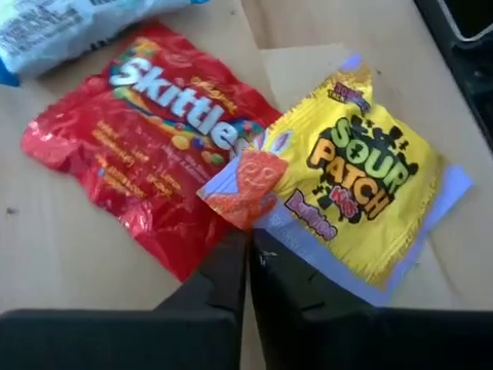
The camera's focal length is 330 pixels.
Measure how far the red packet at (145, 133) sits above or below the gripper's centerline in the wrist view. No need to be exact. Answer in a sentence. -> Jog 3 centimetres up.
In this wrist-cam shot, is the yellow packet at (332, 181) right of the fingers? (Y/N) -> Y.
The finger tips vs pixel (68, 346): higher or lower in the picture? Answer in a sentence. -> In the picture, the finger tips appear higher than pixel (68, 346).
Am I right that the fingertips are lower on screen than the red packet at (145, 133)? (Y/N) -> Y.
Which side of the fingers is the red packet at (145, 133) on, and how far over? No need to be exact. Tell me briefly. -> Around 3 centimetres to the left.
